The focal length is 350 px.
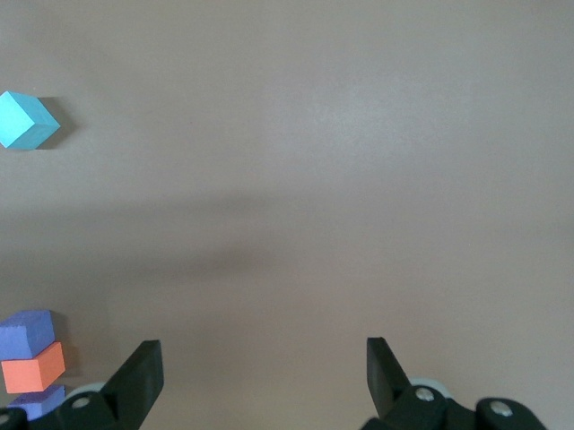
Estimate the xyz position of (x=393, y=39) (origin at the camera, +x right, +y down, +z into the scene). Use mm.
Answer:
(160, -273, 531)

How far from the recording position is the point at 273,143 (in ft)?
1.861

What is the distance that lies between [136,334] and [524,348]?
27.87 inches

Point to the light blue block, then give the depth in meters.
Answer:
[27, 120], 0.511 meters

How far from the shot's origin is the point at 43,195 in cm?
59.4

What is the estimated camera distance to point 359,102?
21.69 inches

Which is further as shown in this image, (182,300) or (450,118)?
(182,300)

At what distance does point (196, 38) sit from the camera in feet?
1.772

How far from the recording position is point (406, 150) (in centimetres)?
56.3

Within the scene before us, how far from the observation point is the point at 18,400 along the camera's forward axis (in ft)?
1.888

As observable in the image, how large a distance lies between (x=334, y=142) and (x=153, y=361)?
47.7 cm

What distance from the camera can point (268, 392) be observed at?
0.653 m

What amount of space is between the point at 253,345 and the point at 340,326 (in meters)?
0.163

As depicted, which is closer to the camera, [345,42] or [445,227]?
[345,42]

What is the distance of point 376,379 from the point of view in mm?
137

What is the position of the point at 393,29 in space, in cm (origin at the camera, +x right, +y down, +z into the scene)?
(16.0, -28.8, 52.9)

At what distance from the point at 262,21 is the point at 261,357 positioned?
574 mm
